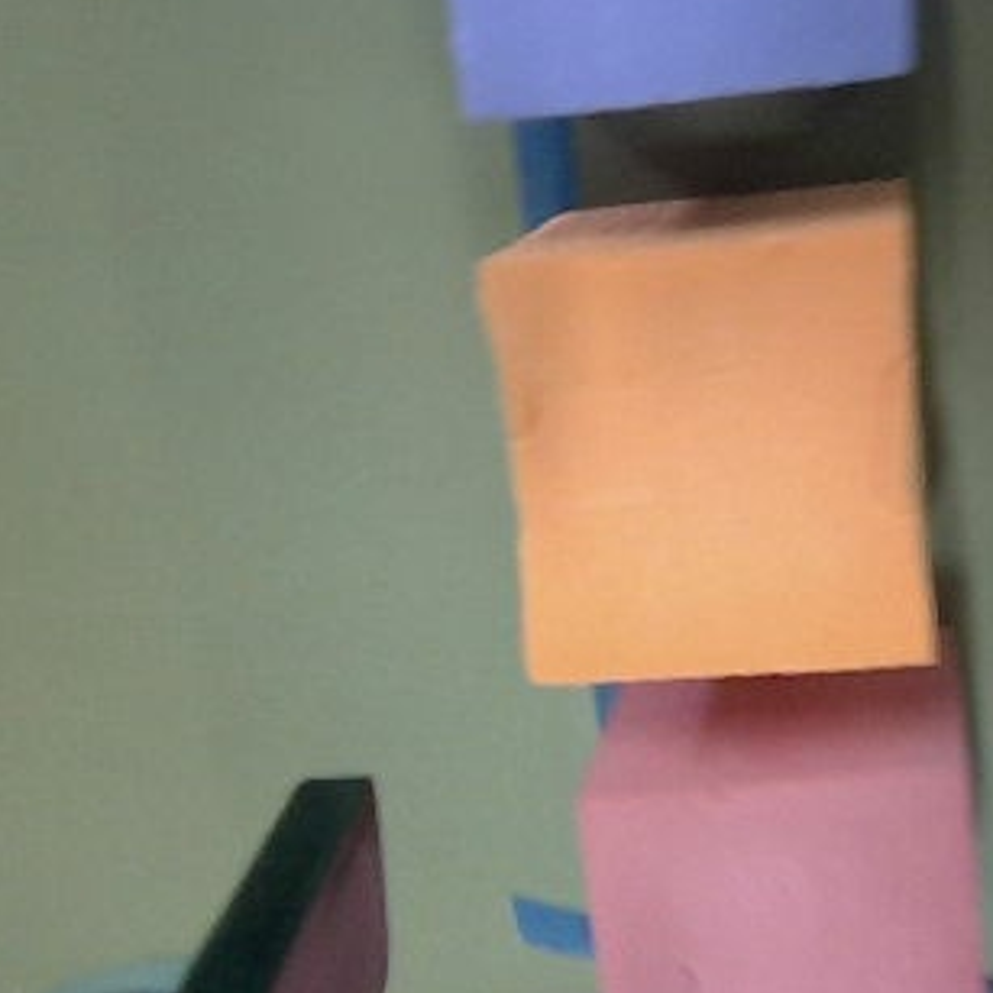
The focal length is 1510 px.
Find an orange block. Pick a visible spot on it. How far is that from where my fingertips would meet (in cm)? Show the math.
Where the fingertips would meet: pixel (833, 799), depth ≈ 15.9 cm
Orange block: pixel (709, 357), depth ≈ 19.5 cm
Ahead = object depth - fingertip depth = 19.5 - 15.9 = 3.6 cm
Right of the fingertips ≈ -1.3 cm
Down from the fingertips ≈ -4.8 cm
Straight-line distance = √(ahead² + right² + down²) = √(3.6² + (-1.3)² + (-4.8)²) = 6.1 cm
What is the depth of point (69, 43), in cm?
26.4
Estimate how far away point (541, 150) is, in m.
0.26
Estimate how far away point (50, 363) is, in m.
0.28
